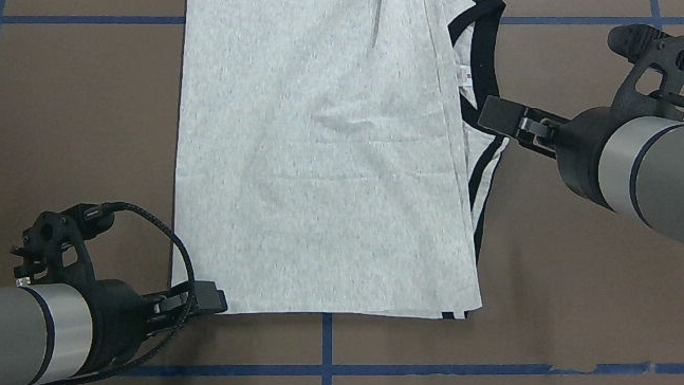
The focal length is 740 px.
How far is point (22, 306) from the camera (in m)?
0.53
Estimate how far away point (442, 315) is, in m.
0.77
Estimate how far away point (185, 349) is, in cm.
76.4
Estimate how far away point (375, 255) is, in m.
0.79
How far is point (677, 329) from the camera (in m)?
0.78
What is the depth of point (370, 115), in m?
0.84
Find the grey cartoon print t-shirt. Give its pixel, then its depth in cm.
(333, 163), 82.7 cm
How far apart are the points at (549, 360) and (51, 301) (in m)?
0.49
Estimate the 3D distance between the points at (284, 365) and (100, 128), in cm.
33.9
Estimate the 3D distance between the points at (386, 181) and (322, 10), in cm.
22.2
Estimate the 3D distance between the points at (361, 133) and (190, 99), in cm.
19.9
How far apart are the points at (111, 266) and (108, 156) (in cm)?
12.3
